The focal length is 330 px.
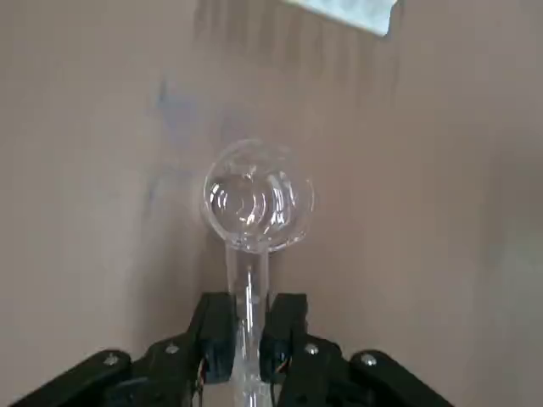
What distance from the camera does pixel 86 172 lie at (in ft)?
0.92

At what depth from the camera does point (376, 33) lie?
0.37 m

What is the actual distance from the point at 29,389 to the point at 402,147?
41.7 centimetres

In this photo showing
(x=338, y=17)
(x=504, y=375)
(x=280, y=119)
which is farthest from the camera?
(x=504, y=375)

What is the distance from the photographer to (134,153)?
292 millimetres

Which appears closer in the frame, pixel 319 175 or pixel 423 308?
pixel 319 175

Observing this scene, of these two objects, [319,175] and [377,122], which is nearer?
[319,175]

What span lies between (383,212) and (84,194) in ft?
0.96

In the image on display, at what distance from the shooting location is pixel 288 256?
326mm

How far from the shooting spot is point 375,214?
0.36 m

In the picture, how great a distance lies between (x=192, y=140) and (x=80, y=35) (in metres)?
0.13

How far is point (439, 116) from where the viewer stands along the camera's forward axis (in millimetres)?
389

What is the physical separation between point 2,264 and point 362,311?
329 mm

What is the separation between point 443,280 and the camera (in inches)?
14.80

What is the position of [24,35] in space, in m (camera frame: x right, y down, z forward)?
(-0.210, -0.145, 0.275)

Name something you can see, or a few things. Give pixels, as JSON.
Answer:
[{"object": "thin clear glass test tube", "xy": [246, 298]}]

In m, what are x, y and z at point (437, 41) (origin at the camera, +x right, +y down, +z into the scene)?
(0.199, -0.201, 0.396)

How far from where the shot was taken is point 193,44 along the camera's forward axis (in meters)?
0.31
